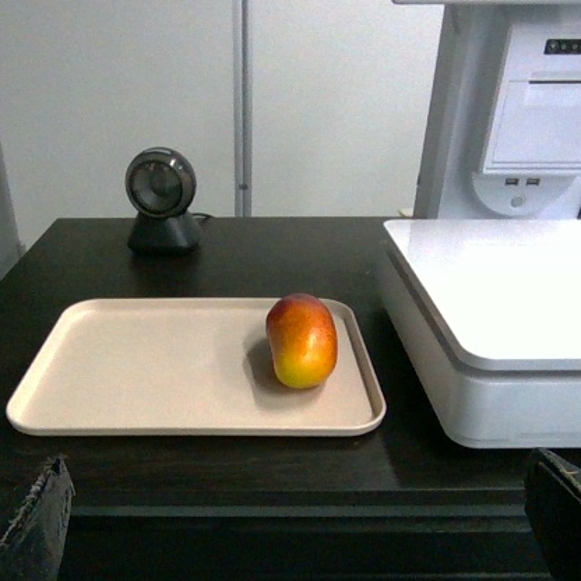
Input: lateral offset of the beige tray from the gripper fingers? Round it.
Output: left: 5 inches
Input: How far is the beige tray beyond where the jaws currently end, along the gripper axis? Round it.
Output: about 15 inches
